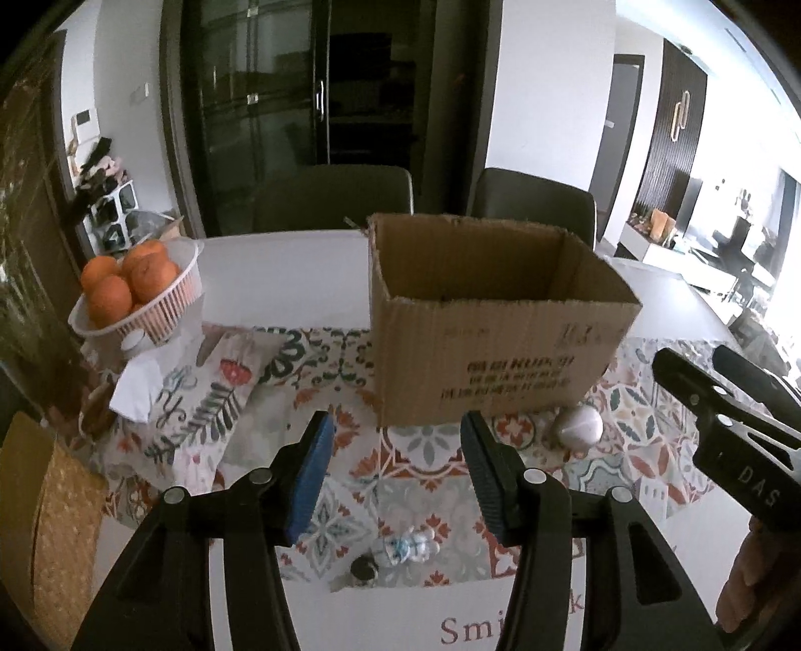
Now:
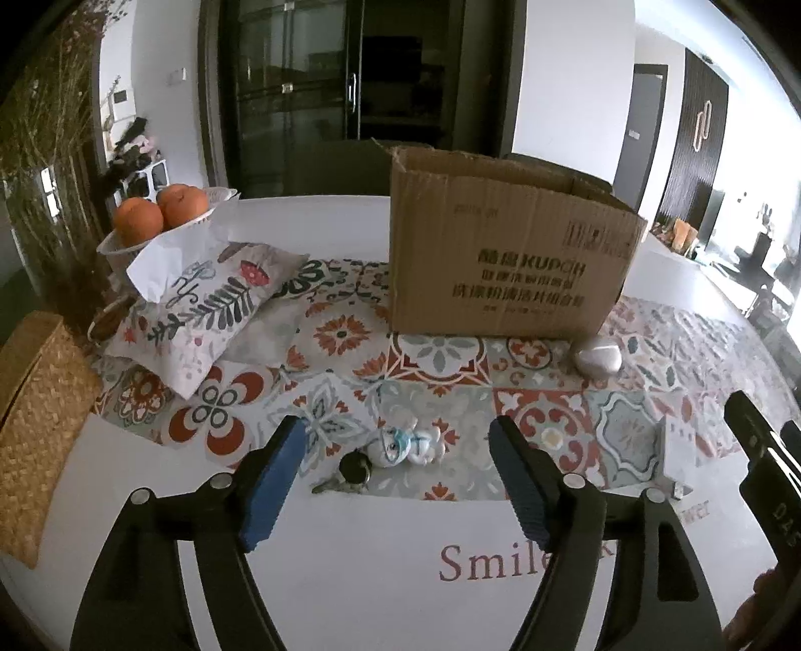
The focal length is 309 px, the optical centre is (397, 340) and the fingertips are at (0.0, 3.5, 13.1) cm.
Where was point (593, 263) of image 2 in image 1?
[583, 353]
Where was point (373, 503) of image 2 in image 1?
[382, 593]
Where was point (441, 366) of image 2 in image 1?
[431, 458]
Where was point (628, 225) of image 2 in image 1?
[622, 316]
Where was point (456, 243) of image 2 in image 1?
[444, 360]
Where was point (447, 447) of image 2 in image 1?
[440, 542]
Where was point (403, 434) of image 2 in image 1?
[402, 543]
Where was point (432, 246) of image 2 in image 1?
[420, 364]
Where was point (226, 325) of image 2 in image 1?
[218, 436]
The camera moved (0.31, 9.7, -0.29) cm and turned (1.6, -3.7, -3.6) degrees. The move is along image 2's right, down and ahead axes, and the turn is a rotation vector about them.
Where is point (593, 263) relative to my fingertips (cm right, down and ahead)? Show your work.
Same point in image 1: (583, 353)
Lens distortion: too large to triangulate
Estimated depth: about 22.7 cm
Right of the camera: about 17.5 cm
Down from the camera: about -6.9 cm
Offset = (right, down, depth) - fingertips = (17.5, -6.9, 22.7) - (0.0, 3.5, 13.1) = (17.5, -10.4, 9.6) cm
If I closed now, would that point be between the fingertips? no
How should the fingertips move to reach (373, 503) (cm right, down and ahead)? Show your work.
Same point in image 1: (382, 593)
Lens distortion: too large to triangulate
Estimated depth: about 17.9 cm
Right of the camera: about -1.5 cm
Down from the camera: about 10.5 cm
Offset = (right, down, depth) - fingertips = (-1.5, 10.5, 17.9) - (0.0, 3.5, 13.1) = (-1.5, 7.0, 4.8) cm
If I closed now, would that point be between the fingertips? no
